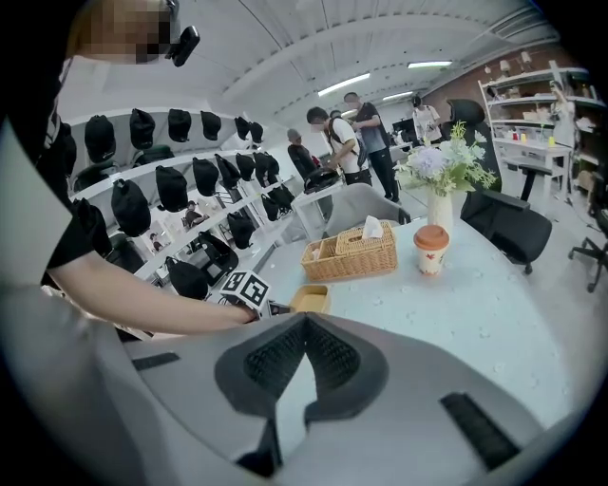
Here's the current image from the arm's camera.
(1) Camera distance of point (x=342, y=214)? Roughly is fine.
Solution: About 0.9 m.
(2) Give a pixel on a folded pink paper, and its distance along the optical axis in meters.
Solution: Not in view.
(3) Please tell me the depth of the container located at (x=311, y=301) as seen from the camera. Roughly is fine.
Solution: About 0.4 m.
